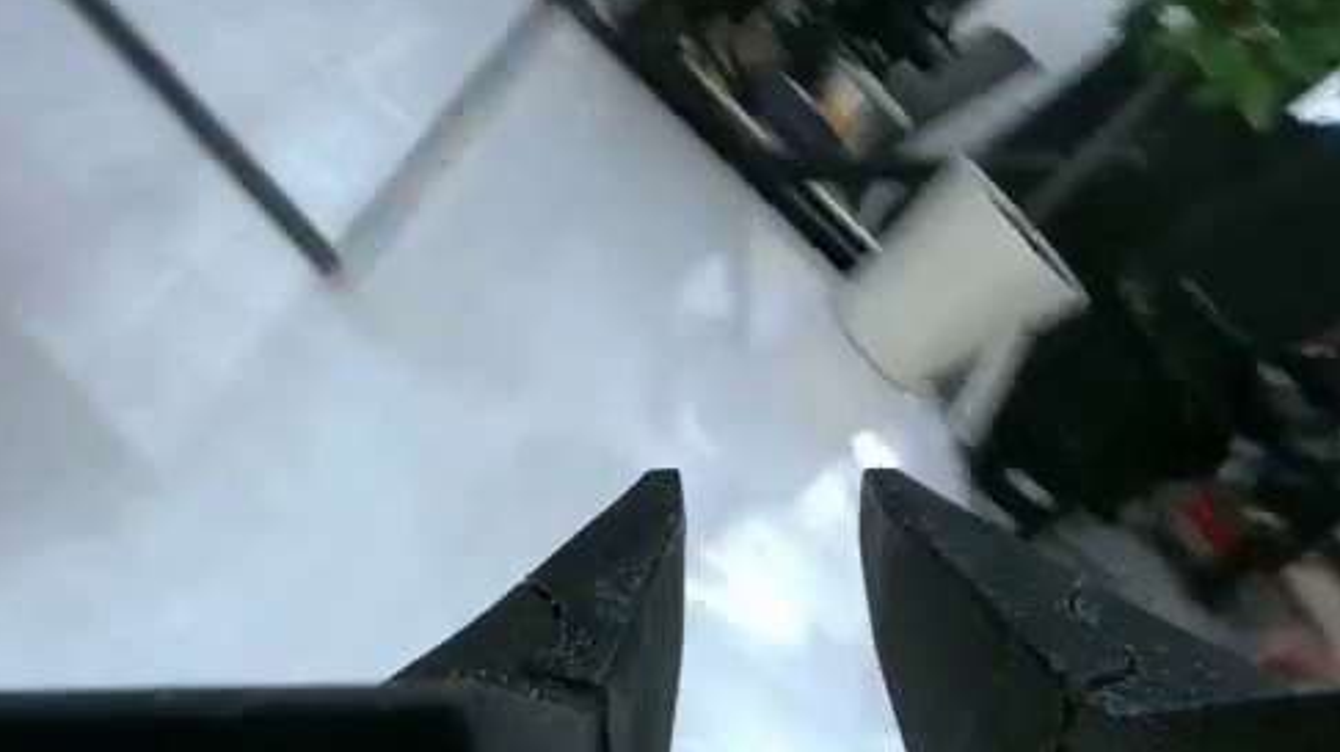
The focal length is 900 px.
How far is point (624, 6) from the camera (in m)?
0.736
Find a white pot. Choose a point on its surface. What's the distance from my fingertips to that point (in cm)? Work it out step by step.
Where the fingertips would meet: pixel (774, 512), depth ≈ 11.0 cm
White pot: pixel (969, 282), depth ≈ 64.9 cm
Ahead = object depth - fingertip depth = 64.9 - 11.0 = 53.9 cm
Right of the fingertips ≈ 19.1 cm
Down from the fingertips ≈ -7.3 cm
Straight-line distance = sqrt(ahead^2 + right^2 + down^2) = sqrt(53.9^2 + 19.1^2 + (-7.3)^2) = 57.6 cm
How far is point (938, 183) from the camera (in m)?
0.676
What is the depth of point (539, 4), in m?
0.709
